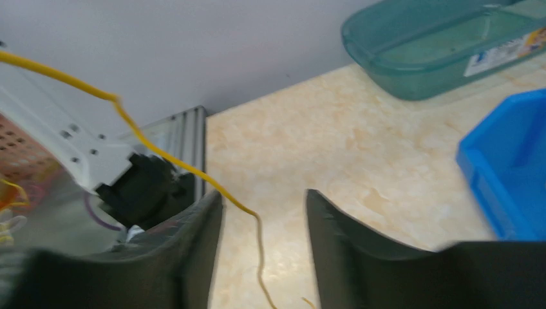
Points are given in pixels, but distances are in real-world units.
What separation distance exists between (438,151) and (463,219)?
10.4 cm

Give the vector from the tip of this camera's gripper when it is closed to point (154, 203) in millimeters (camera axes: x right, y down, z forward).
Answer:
(-149, 40, 208)

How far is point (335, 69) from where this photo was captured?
0.586 meters

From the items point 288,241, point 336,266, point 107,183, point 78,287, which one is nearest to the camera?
point 78,287

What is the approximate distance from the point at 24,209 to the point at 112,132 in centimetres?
23.3

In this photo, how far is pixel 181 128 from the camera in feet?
2.022

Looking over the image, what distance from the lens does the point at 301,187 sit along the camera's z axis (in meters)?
0.415

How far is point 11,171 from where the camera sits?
0.628 metres

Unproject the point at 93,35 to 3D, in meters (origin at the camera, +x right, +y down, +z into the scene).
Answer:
(-0.335, -0.225, 0.511)

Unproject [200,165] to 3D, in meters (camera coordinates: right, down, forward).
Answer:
(-0.135, 0.016, 0.516)

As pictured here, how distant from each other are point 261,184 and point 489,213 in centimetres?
29.0

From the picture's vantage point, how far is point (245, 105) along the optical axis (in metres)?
0.603

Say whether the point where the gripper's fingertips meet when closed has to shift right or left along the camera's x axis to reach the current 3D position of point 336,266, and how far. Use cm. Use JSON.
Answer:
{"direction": "right", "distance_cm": 2.3}

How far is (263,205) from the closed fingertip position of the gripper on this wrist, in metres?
0.272

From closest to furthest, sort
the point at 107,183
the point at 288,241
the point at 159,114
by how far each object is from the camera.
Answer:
the point at 107,183
the point at 288,241
the point at 159,114

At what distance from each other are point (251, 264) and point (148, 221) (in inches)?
5.88

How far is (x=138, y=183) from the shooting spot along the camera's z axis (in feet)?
1.114

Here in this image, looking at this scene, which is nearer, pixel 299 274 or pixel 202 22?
pixel 299 274

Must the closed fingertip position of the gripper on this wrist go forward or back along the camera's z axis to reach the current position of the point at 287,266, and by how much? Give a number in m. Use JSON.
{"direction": "forward", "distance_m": 0.193}

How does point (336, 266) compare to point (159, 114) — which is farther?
point (159, 114)

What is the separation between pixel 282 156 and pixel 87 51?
427 mm

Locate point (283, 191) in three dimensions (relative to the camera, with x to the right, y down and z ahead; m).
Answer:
(0.016, 0.053, 0.420)

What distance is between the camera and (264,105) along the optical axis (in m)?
0.582

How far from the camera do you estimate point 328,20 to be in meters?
0.564

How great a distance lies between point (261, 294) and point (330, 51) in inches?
19.88

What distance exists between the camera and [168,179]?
364 millimetres

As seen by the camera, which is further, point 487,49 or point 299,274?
point 487,49
